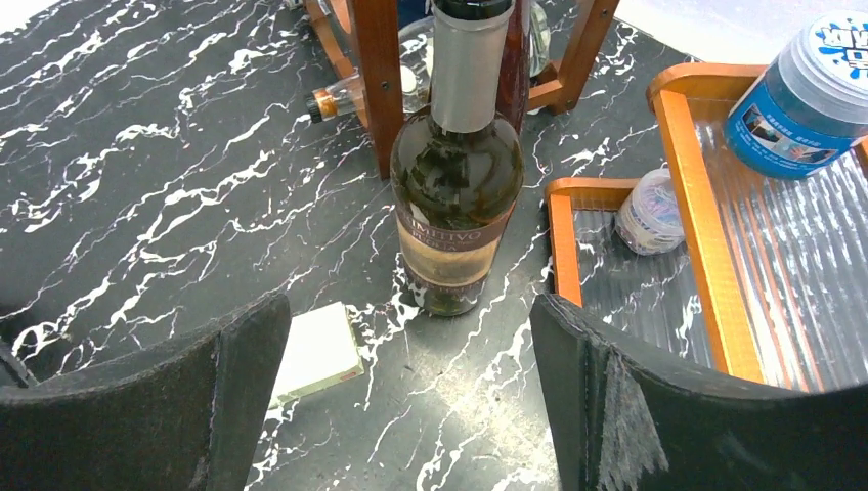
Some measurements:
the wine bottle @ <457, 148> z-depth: 20.8 cm
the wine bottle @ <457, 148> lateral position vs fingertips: right 1.9 cm
